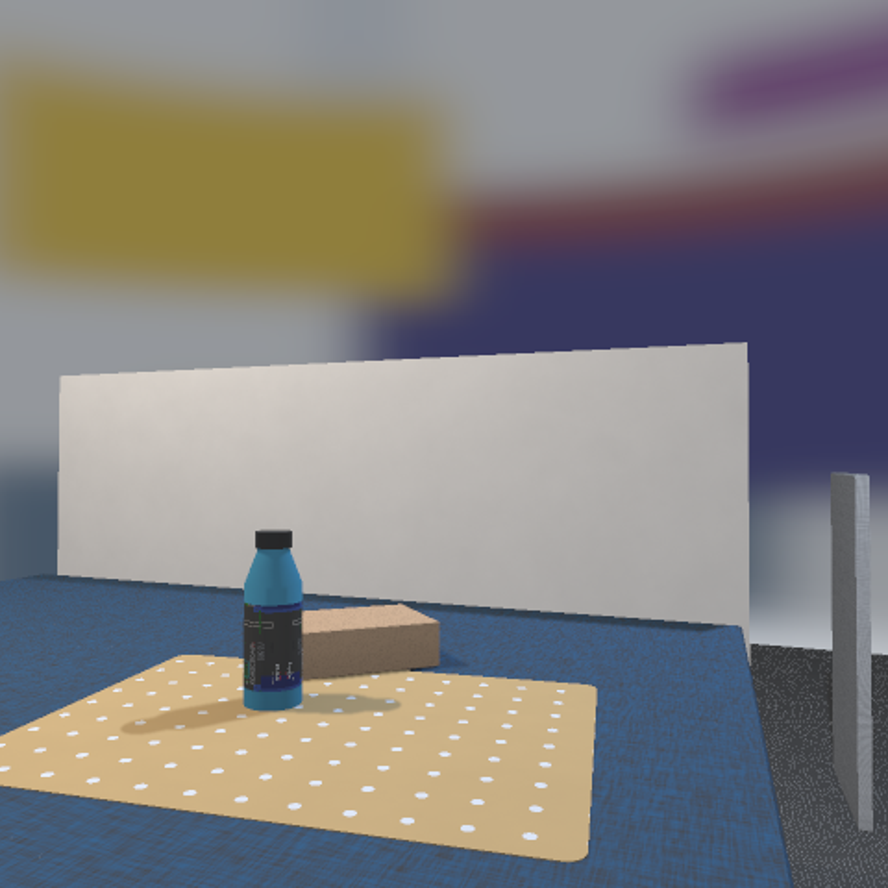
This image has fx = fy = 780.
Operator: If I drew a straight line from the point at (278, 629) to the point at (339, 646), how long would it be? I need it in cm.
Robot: 11.1 cm
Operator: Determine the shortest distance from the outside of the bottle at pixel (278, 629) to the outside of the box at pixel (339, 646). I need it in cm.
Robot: 4.1 cm
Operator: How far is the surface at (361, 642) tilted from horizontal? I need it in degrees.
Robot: 90 deg
